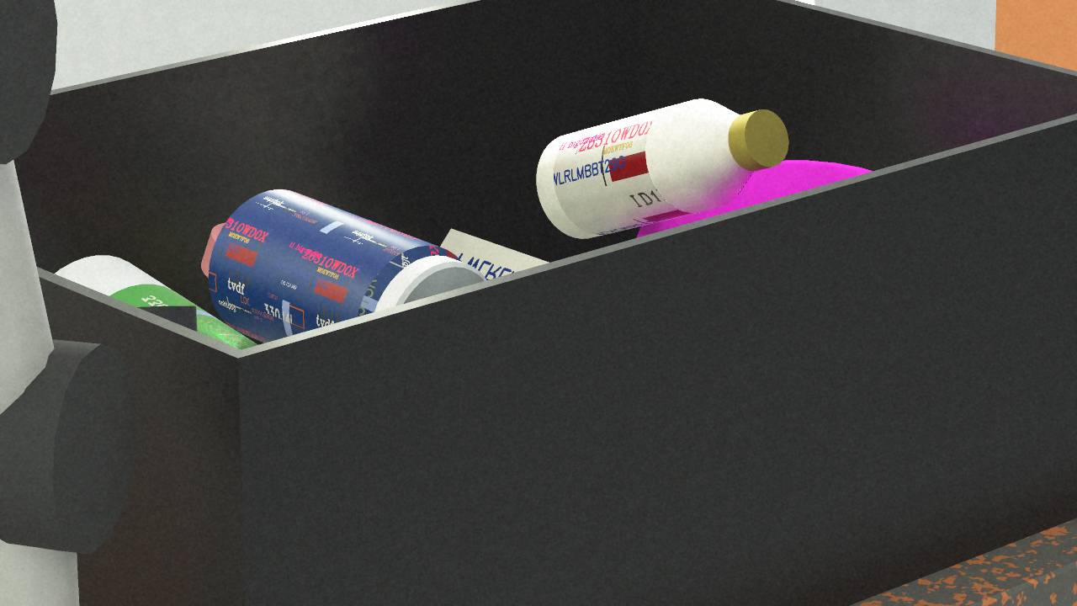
Prompt: Depth of the spot at column 917, row 502 from the viewer, in meters? No need to be exact.
Response: 1.9 m.

Prompt: Tell me the distance between the camera and the bottle seen at column 655, row 167. I need it in meters. No need to be exact.
Response: 1.9 m.

Prompt: What's the camera's distance to the spot at column 665, row 414, in meters? No need to be exact.
Response: 1.7 m.

Prompt: Distance of the spot at column 216, row 191 from the lens, in meters? No need to be exact.
Response: 2.0 m.

